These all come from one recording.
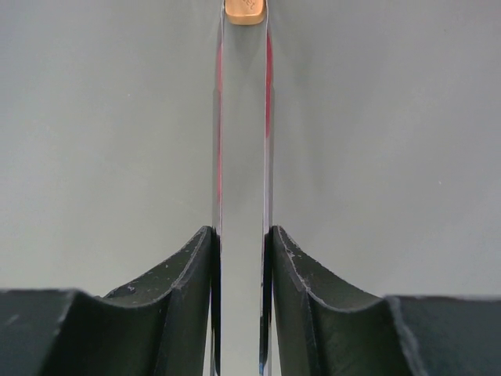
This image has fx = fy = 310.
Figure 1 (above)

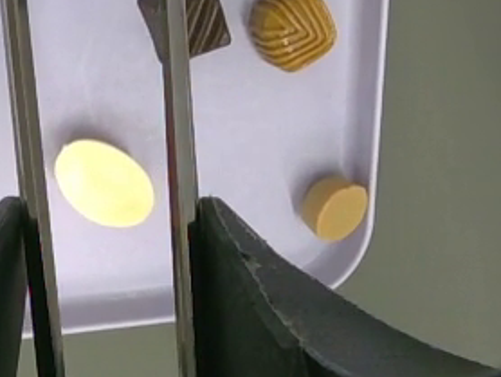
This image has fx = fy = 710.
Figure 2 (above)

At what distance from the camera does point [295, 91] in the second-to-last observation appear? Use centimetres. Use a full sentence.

The z-distance from the camera to point [295, 91] in the second-to-last observation is 21.7 centimeters.

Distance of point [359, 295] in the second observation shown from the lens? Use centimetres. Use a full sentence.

The distance between the lens and point [359, 295] in the second observation shown is 32.6 centimeters.

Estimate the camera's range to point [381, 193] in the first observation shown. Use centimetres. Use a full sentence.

The photo places point [381, 193] in the first observation shown at a depth of 23.4 centimeters.

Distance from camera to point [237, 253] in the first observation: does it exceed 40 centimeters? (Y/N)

N.

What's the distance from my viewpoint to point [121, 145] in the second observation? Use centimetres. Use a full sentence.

Point [121, 145] in the second observation is at a depth of 26.3 centimeters.

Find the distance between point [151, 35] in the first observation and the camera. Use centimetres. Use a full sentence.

Along the camera's viewing axis, point [151, 35] in the first observation is 20.8 centimeters out.

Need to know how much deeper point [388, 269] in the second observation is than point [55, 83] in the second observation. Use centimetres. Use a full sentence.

Seen from the camera, point [388, 269] in the second observation lies further off than point [55, 83] in the second observation by about 7.9 centimeters.

